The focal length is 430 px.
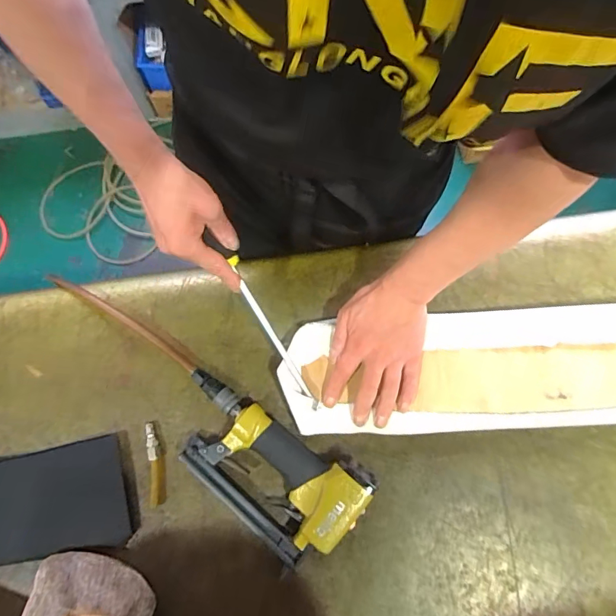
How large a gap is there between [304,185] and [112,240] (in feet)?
3.737

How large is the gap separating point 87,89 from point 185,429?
0.371m

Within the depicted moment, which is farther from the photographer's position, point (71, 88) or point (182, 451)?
point (182, 451)

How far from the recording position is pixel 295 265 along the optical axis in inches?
22.59

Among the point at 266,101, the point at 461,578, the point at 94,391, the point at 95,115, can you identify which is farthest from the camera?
the point at 94,391

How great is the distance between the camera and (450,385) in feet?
1.625

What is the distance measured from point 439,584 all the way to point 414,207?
17.82 inches

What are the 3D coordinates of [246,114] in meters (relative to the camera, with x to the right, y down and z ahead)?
(-0.051, -0.160, 0.352)

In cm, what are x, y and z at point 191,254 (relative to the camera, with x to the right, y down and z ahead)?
(-11.7, -5.3, 42.9)

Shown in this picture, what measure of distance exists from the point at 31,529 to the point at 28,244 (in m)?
1.175

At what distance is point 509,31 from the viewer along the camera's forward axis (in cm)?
17.3

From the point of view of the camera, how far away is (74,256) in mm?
1362

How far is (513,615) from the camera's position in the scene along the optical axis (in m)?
0.454

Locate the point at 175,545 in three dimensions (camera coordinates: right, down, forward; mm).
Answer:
(-150, 269, 482)

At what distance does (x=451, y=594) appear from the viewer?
0.463 m

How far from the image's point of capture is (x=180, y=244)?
41.8cm

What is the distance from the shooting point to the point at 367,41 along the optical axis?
256 millimetres

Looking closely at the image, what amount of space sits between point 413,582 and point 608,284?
1.434ft

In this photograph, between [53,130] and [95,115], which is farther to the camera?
[53,130]

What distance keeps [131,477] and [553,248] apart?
1.977ft

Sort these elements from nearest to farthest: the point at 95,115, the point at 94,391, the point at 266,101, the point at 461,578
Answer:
the point at 266,101, the point at 95,115, the point at 461,578, the point at 94,391

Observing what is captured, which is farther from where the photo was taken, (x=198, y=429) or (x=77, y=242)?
(x=77, y=242)

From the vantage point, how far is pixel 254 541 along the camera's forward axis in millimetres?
475
